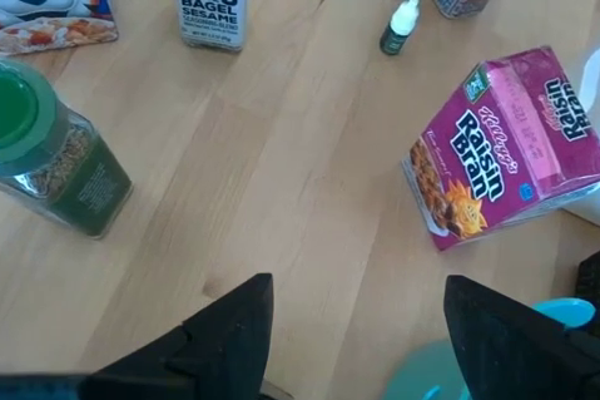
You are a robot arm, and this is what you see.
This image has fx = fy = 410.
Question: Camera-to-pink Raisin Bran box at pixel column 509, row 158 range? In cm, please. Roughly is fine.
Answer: 19 centimeters

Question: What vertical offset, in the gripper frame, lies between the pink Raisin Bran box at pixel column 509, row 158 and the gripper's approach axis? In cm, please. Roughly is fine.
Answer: 2 centimeters up

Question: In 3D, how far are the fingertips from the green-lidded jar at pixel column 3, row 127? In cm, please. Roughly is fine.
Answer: 14 centimeters

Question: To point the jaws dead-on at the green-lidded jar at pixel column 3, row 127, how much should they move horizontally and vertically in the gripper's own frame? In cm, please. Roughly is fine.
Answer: 13 centimeters left, 4 centimeters up

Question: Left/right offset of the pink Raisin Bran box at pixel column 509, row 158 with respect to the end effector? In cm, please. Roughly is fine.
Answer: 7 centimeters right

